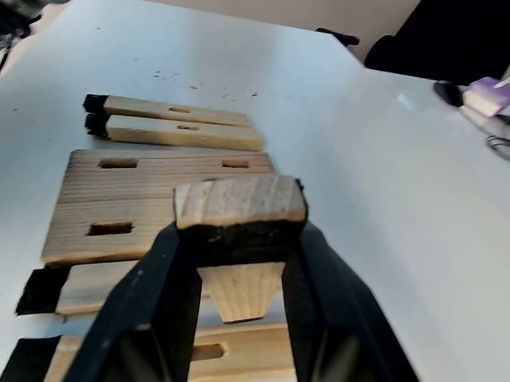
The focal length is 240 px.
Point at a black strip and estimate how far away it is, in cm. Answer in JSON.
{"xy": [41, 292], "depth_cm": 18.0}
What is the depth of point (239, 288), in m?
0.097
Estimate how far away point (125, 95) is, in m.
0.383
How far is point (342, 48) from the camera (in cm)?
74.2
